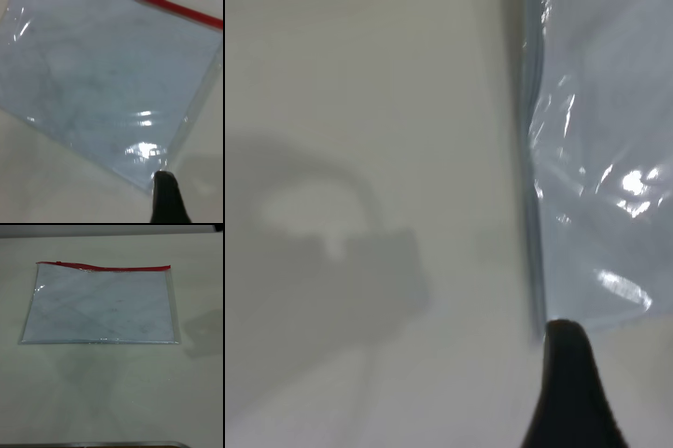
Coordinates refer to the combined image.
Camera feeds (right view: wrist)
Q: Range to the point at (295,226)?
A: The point at (295,226) sits about 30.0 cm away.
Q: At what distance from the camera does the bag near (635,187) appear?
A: Maybe 36.7 cm.
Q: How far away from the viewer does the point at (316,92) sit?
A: Close to 30.5 cm.
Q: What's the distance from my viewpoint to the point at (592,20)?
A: 35.7 cm or so.
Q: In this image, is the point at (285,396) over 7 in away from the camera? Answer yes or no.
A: Yes
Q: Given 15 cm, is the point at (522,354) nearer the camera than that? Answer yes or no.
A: No
